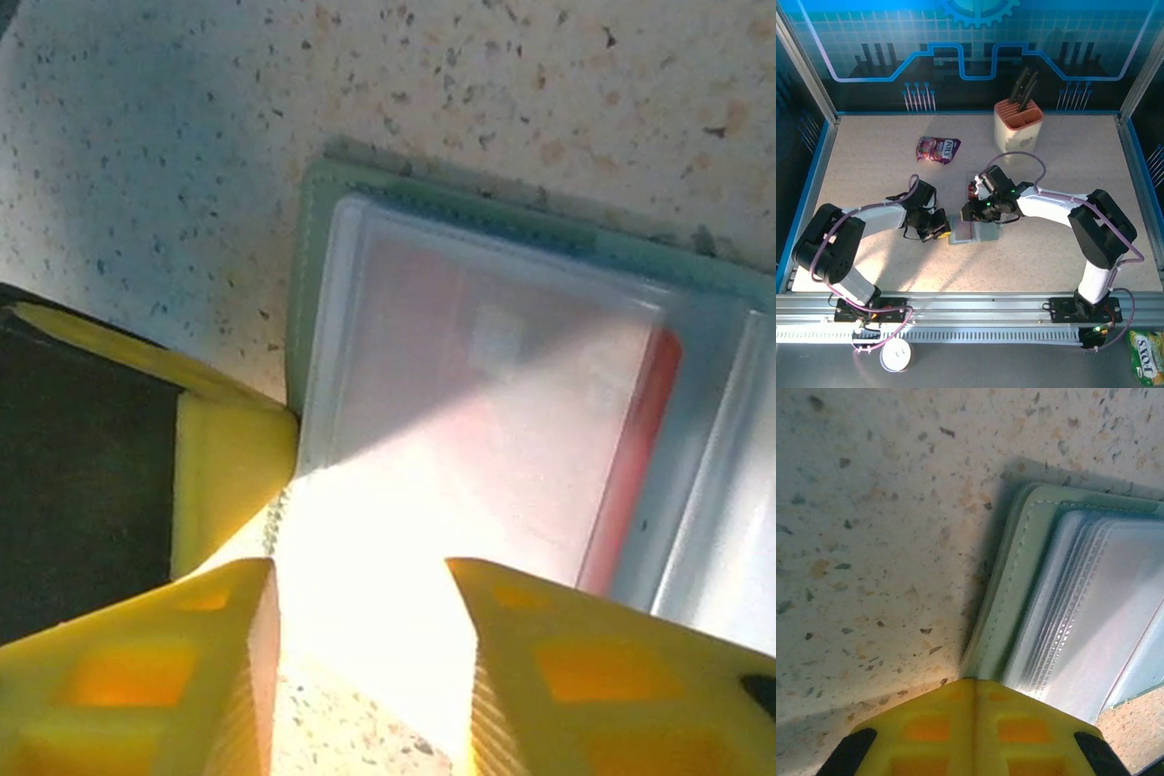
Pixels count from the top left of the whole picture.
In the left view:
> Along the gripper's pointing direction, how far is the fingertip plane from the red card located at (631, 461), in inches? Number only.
0.9
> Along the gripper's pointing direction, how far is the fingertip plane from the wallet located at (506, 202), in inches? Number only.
2.3
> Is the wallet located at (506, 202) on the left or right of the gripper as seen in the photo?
right
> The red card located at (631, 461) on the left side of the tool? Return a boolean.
False
